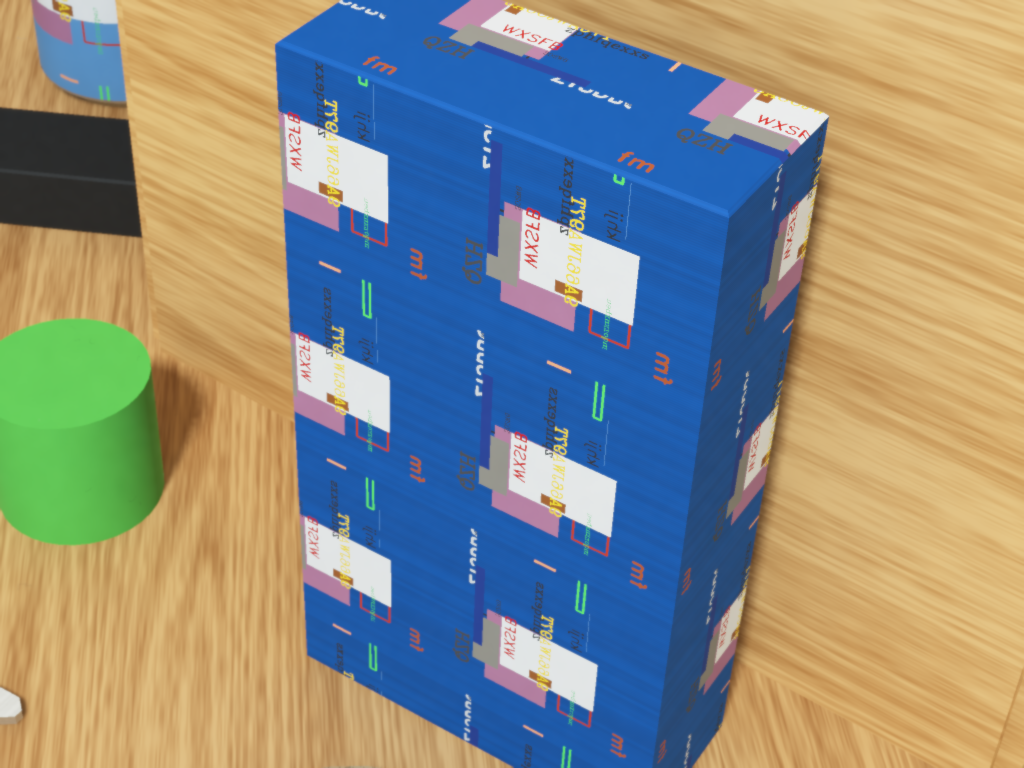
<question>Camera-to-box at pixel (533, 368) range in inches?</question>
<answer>13.6 in</answer>
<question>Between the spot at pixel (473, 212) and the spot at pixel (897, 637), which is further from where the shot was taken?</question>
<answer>The spot at pixel (897, 637)</answer>
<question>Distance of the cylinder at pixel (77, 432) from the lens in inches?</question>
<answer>17.6 in</answer>
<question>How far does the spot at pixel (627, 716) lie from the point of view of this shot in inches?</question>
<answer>15.3 in</answer>
